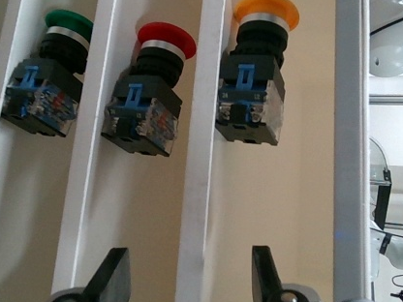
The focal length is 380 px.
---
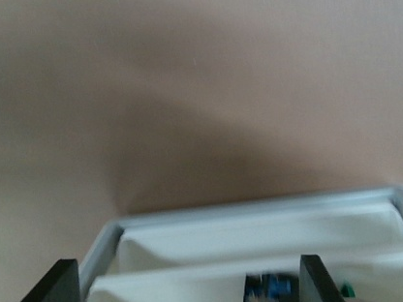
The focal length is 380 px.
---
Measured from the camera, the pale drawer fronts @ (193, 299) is 293 mm away.
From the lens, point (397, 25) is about 275 mm away.
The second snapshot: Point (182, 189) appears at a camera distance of 366 mm.
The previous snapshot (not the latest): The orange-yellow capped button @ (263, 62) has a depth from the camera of 185 mm.
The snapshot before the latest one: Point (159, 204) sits 236 mm from the camera.
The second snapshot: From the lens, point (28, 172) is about 381 mm away.
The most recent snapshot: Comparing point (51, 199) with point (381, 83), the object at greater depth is point (51, 199).
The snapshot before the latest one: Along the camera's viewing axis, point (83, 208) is 192 mm out.
